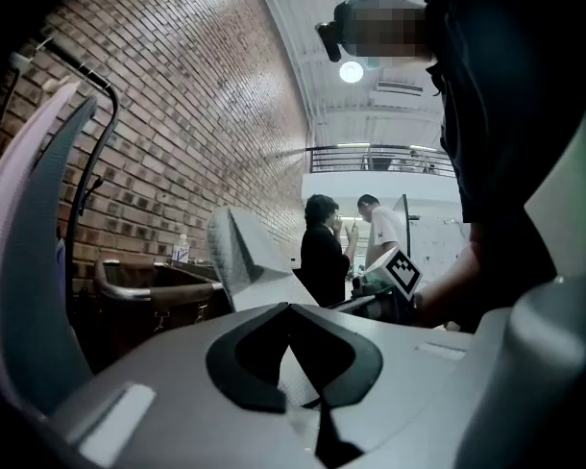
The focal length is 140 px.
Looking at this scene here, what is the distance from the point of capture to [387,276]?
17.4 centimetres

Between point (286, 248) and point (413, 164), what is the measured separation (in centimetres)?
364.5

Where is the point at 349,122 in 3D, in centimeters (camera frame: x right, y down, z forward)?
(179.9, -353.9, 378.1)

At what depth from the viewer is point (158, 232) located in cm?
52.5

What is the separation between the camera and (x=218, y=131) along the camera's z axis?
2.652 ft

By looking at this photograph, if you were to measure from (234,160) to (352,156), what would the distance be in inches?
128.88

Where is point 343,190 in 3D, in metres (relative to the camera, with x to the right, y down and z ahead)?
(1.063, -0.920, 2.910)

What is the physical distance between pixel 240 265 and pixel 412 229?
2512 millimetres

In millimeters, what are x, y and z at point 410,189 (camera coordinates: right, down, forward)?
(2471, -935, 2516)

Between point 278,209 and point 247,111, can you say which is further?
point 278,209

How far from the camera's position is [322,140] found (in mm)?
4374

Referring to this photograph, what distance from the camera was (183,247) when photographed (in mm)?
577

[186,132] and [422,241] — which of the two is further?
[422,241]

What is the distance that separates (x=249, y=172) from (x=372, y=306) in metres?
1.34

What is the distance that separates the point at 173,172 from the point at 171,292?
656 mm

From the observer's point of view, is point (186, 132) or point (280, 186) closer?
point (186, 132)

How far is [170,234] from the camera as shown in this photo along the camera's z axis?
23.03 inches

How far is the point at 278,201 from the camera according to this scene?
190.4 cm

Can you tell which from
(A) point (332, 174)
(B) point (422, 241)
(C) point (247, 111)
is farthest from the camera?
(A) point (332, 174)

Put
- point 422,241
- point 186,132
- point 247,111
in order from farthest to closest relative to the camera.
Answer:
point 422,241 > point 247,111 > point 186,132

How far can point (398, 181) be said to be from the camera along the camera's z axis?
2.62 meters

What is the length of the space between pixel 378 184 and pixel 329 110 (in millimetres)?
2976

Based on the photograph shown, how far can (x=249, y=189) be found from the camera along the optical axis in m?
1.25
